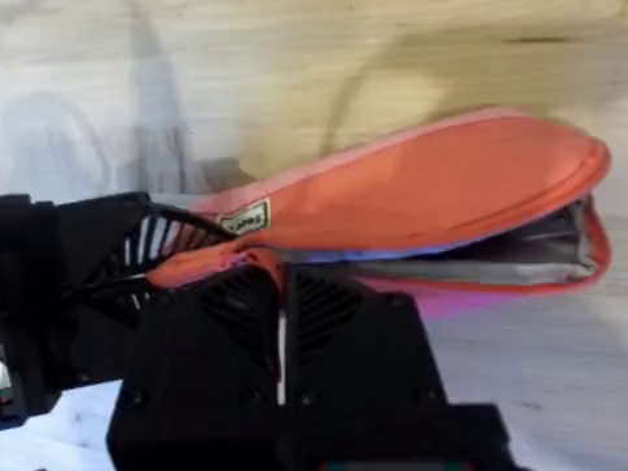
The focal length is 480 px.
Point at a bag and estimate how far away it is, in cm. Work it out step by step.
Position in the image: (446, 213)
Endpoints: (152, 270), (593, 187)
Span in the image = √((593 − 152)² + (270 − 187)²) = 449 px
Actual span ≈ 19.9 cm
Distance from the camera = focal length × actual span / span in the image = 480 × 19.9 / 449 = 21.3 cm
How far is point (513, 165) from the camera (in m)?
0.197
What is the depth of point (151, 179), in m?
0.338
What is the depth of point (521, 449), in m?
0.299
